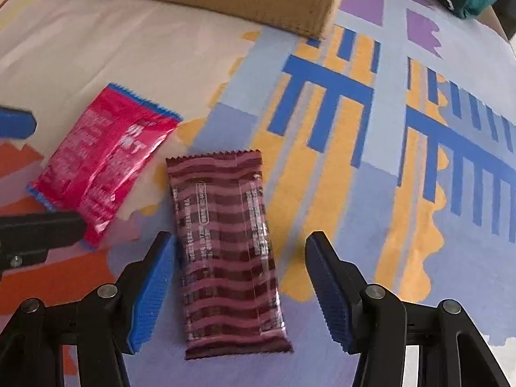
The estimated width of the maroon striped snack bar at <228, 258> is 4 cm.
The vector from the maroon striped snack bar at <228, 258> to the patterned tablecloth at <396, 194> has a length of 10 cm.
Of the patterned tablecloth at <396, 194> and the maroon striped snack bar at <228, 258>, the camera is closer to the maroon striped snack bar.
